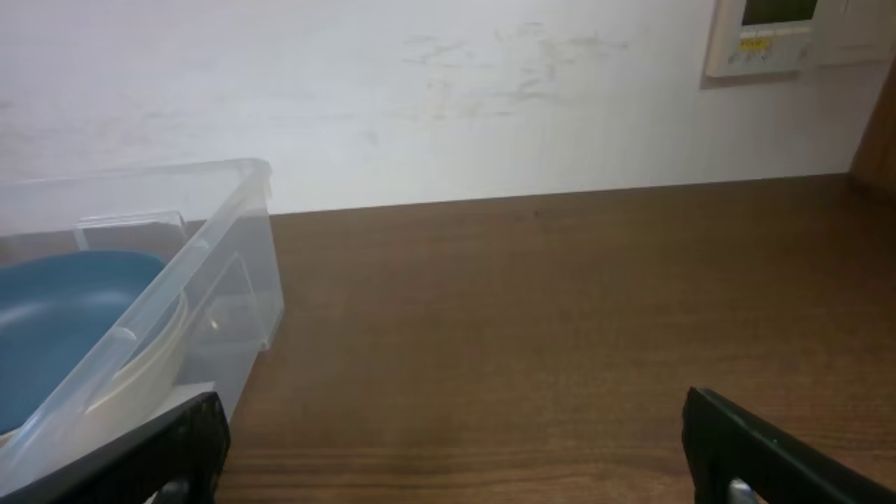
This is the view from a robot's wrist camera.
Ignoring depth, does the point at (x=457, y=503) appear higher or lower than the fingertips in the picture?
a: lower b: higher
a: lower
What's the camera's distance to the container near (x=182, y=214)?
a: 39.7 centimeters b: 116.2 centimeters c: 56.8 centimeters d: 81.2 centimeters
a: 39.7 centimeters
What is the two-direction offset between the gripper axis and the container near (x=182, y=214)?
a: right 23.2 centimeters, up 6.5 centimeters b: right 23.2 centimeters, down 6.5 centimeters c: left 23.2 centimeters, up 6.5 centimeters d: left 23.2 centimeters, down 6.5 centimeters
d: left 23.2 centimeters, down 6.5 centimeters
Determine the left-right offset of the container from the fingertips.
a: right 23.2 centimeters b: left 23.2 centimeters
b: left 23.2 centimeters
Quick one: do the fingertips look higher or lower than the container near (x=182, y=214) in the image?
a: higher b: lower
b: lower
